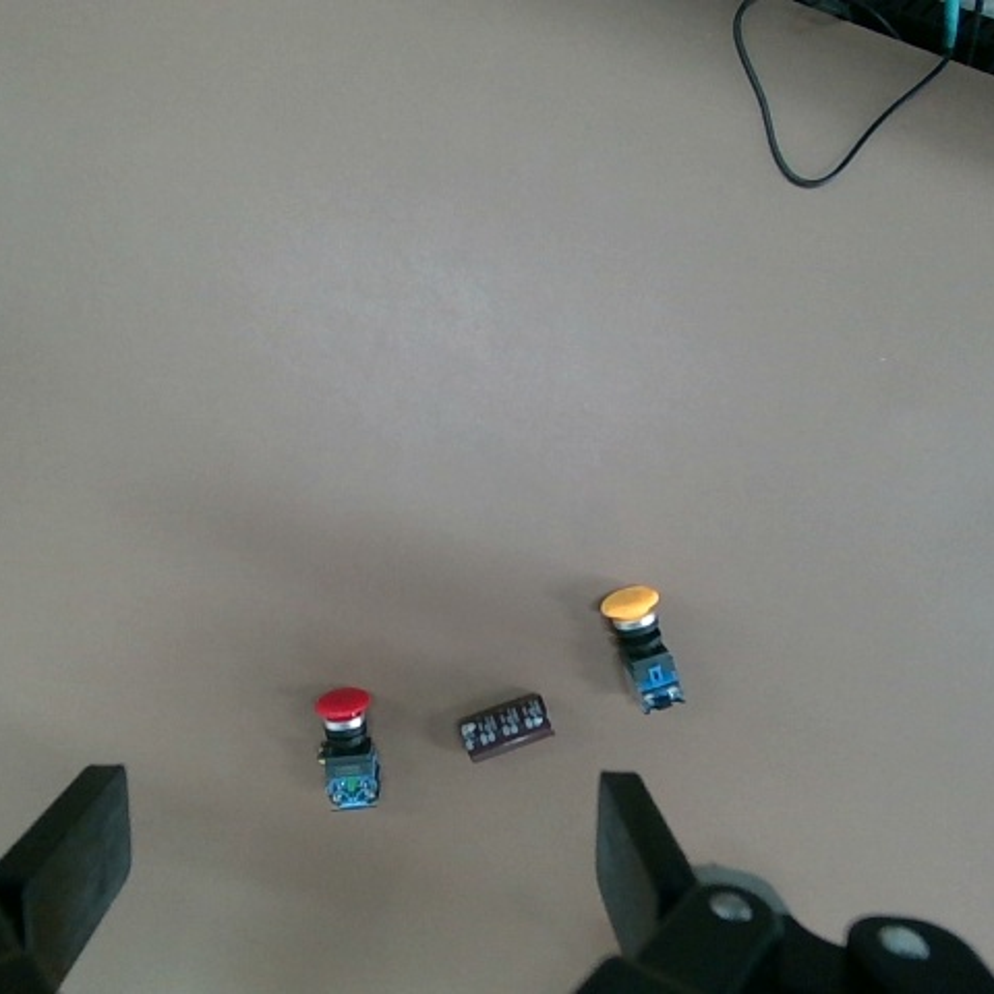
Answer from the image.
Of the two sideways gaps around the red-capped button at (346, 738), is the gap to the left border the smaller one?
Answer: Yes.
If this photo were printed on clear film and viewed from the front, would the red-capped button at (346, 738) be on the right or left of the orange-capped button at (640, 634)?
Answer: Left.
